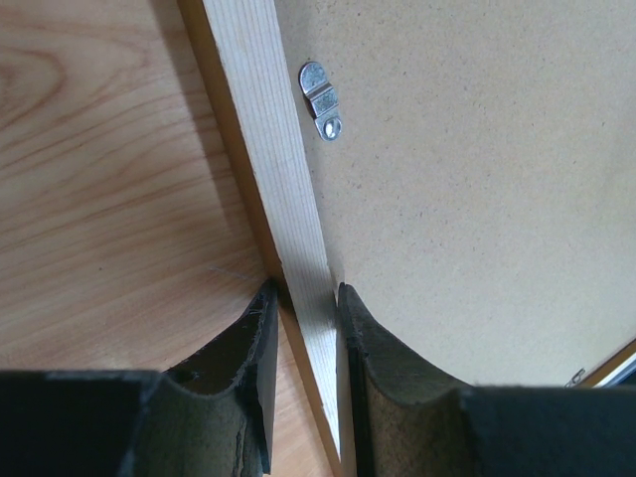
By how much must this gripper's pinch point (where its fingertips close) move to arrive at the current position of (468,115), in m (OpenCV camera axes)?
(0.059, -0.065, 0.012)

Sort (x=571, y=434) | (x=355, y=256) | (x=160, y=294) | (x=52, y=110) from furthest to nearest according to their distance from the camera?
(x=355, y=256) → (x=160, y=294) → (x=52, y=110) → (x=571, y=434)

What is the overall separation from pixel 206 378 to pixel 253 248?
73 mm

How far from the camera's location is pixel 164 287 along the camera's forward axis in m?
0.131

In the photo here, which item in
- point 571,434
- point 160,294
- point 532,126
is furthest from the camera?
point 532,126

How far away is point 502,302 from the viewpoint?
0.234 meters

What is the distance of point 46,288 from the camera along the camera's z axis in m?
0.112

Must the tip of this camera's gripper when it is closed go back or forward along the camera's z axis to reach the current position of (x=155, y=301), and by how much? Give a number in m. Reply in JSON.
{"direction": "back", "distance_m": 0.018}

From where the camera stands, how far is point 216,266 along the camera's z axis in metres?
0.137

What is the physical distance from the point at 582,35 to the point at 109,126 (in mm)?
181

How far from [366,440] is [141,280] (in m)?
0.080

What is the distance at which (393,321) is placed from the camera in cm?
19.2

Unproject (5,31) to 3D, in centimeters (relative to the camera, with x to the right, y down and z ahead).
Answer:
(-6.3, -4.2, 8.5)

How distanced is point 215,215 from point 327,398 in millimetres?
99

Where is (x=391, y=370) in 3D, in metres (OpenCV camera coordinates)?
(0.013, 0.024, 0.078)

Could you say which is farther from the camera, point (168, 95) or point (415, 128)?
point (415, 128)

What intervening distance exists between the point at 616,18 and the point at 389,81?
11.9 cm

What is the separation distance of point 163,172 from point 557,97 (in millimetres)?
165

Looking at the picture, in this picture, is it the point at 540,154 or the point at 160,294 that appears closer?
the point at 160,294

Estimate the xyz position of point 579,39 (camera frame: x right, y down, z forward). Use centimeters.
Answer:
(10.6, -8.1, 17.4)

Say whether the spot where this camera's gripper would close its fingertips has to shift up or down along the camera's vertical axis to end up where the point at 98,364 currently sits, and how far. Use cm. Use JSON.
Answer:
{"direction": "down", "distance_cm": 2.0}

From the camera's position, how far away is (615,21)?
0.591ft

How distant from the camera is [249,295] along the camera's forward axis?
0.150 meters

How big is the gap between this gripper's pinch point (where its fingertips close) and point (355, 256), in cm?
2.5

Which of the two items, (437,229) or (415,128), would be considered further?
(437,229)

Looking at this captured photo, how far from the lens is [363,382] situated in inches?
3.39

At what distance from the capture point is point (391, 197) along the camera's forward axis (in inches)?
6.25
